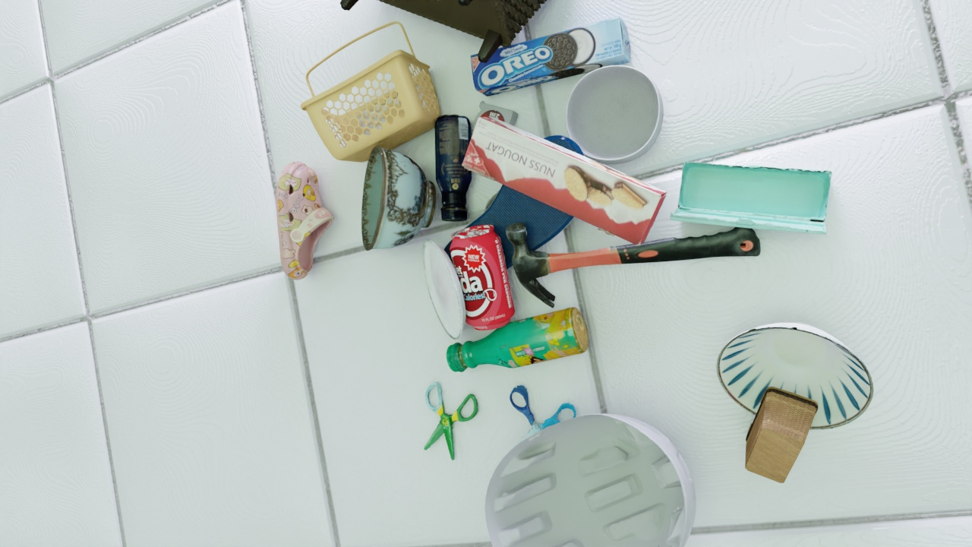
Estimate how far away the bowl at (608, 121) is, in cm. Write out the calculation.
Edge pixels: (614, 65), (614, 163)
Real size ≈ 13.7 cm
Size in the image = 163 − 65 = 98 px
Focal length ≈ 700 px
Depth = focal length × real size / size in the image = 700 × 13.7 / 98 = 97.9 cm
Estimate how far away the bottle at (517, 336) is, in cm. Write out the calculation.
Edge pixels: (447, 361), (587, 328)
Real size ≈ 21.3 cm
Size in the image = √((587 − 447)² + (361 − 328)²) = 144 px
Depth = focal length × real size / size in the image = 700 × 21.3 / 144 = 103.5 cm
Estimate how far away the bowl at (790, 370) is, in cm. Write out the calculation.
Edge pixels: (718, 354), (873, 392)
Real size ≈ 19.9 cm
Size in the image = √((873 − 718)² + (392 − 354)²) = 160 px
Depth = focal length × real size / size in the image = 700 × 19.9 / 160 = 87.1 cm
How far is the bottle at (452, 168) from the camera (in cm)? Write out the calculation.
Edge pixels: (453, 115), (453, 221)
Real size ≈ 16.3 cm
Size in the image = 221 − 115 = 106 px
Depth = focal length × real size / size in the image = 700 × 16.3 / 106 = 107.6 cm
